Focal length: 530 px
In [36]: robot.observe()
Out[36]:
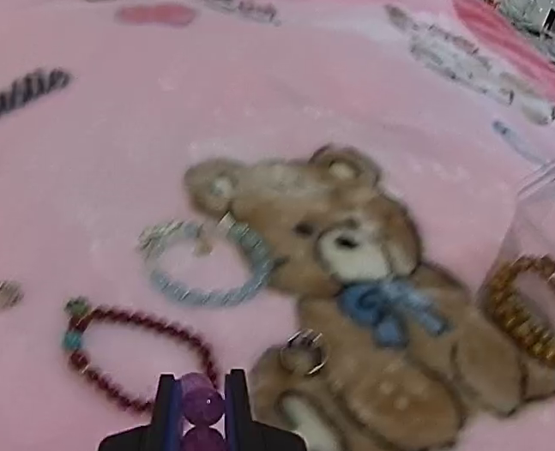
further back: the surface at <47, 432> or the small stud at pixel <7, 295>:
The small stud at pixel <7, 295>.
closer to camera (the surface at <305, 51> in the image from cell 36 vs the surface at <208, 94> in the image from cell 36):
The surface at <208, 94> in the image from cell 36.
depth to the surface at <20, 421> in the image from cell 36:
0.17 meters.
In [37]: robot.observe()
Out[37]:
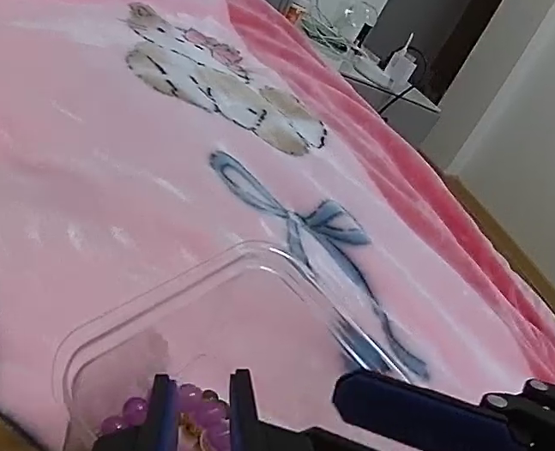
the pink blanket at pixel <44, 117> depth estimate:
0.30 meters.
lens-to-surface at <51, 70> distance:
0.35 meters.
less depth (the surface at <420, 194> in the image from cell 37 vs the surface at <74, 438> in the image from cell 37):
The surface at <74, 438> in the image from cell 37.
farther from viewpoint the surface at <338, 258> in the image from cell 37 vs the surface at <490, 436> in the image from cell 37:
The surface at <338, 258> in the image from cell 37.
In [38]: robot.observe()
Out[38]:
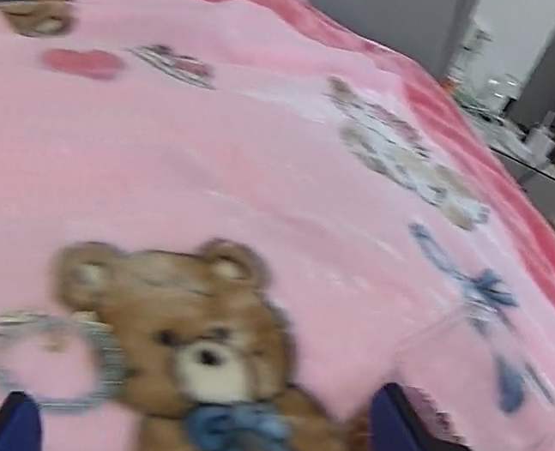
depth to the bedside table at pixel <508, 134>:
1.32 meters.
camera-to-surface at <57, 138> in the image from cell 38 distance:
0.35 meters.
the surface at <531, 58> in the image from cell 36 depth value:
0.74 meters.
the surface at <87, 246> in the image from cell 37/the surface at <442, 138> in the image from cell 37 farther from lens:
The surface at <442, 138> in the image from cell 37.
